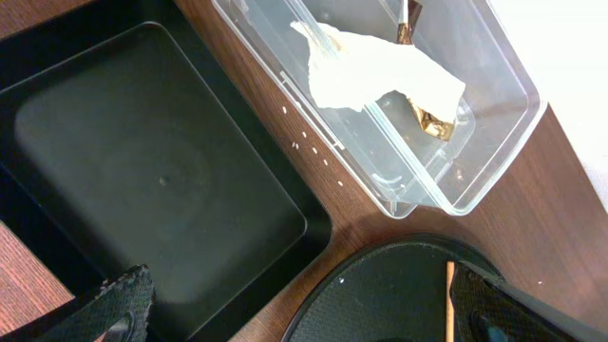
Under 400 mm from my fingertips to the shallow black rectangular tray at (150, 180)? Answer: yes
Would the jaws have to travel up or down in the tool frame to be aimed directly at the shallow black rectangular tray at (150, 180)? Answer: down
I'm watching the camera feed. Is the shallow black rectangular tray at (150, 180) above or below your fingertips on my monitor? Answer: above
